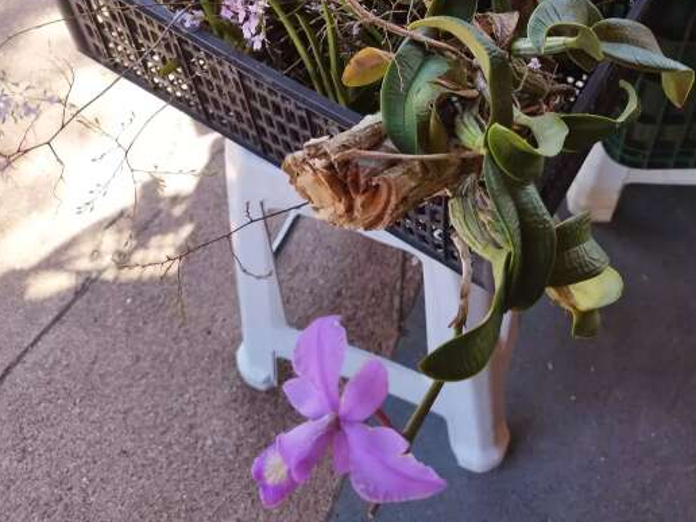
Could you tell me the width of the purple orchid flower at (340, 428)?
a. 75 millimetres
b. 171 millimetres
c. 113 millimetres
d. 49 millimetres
c.
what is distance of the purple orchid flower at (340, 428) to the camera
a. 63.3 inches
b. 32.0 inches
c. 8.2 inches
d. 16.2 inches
b.
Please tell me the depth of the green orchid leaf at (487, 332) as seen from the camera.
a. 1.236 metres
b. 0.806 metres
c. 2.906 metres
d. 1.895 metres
b.
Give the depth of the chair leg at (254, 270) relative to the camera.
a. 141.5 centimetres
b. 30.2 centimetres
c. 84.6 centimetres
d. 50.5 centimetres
a.
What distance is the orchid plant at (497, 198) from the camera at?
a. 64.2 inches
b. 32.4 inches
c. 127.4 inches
b.
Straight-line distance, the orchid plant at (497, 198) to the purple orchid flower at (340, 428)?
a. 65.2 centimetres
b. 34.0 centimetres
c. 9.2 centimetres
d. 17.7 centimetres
d.
